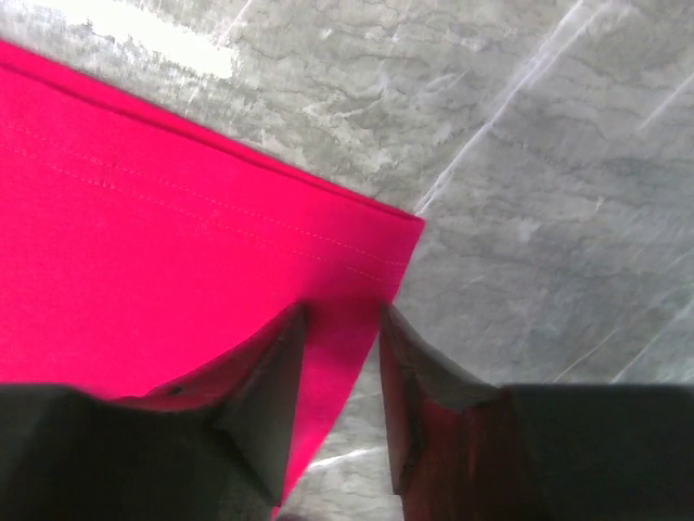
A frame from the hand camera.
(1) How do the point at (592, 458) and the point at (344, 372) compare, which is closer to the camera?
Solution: point at (592, 458)
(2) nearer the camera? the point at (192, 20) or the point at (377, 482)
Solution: point at (192, 20)
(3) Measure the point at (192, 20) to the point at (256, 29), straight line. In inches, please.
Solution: 0.7
